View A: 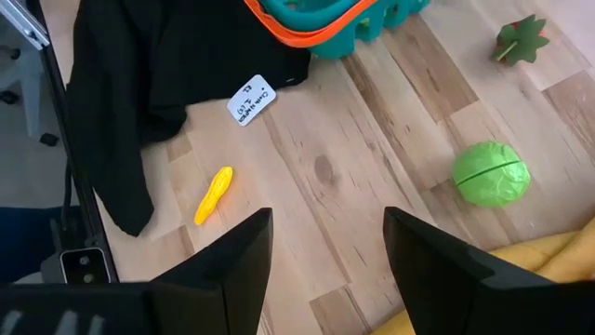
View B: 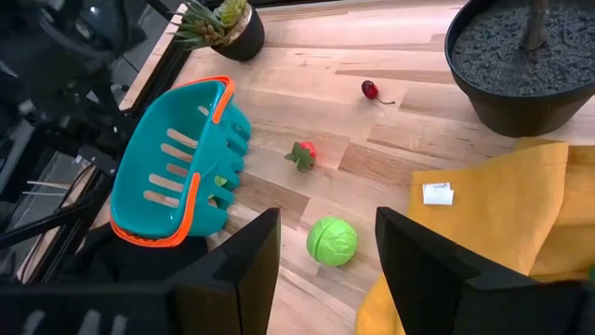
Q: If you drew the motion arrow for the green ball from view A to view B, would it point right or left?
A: left
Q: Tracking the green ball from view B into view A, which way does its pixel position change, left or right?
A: right
